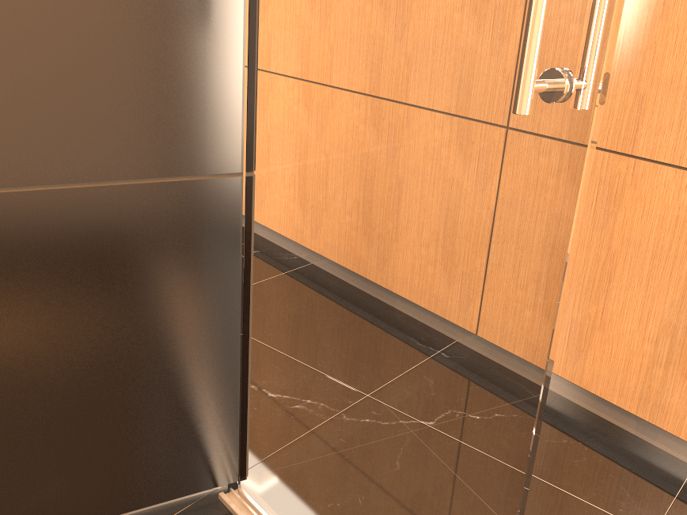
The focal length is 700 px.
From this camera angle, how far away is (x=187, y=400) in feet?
5.87

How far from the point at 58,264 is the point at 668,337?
177 centimetres

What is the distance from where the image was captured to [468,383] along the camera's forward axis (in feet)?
3.91

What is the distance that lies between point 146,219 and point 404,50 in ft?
2.38

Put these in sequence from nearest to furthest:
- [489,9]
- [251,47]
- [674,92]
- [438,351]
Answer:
1. [489,9]
2. [438,351]
3. [251,47]
4. [674,92]

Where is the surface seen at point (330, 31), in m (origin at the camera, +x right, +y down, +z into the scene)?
(-0.02, -0.42, 1.31)

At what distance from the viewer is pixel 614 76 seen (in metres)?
2.16

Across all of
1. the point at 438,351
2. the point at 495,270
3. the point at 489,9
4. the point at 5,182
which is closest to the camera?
the point at 489,9

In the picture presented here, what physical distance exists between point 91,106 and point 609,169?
158 cm

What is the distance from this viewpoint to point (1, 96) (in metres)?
1.35

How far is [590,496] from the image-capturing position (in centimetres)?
208

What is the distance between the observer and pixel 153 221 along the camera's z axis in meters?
1.58

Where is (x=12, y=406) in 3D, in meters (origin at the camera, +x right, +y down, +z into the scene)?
(-0.74, 0.33, 1.57)

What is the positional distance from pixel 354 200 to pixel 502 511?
2.01 ft

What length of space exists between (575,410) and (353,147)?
1637mm

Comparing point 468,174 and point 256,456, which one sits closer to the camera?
point 468,174

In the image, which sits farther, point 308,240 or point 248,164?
point 248,164

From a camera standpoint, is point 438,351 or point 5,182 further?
point 5,182

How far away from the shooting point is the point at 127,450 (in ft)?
5.75

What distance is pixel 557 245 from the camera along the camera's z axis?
1004mm

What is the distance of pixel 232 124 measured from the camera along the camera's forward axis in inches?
62.6

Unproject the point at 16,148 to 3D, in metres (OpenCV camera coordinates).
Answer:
(-0.65, -0.22, 1.39)

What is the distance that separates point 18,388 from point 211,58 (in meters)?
0.84
